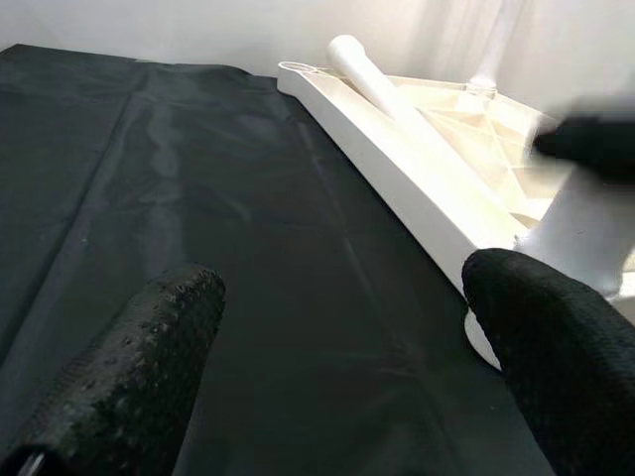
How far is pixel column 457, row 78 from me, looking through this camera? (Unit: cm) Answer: 71.5 cm.
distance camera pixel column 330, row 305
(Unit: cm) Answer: 21.4 cm.
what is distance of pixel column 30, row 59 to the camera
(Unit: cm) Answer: 49.1 cm.
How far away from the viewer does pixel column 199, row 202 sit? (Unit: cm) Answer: 27.8 cm.
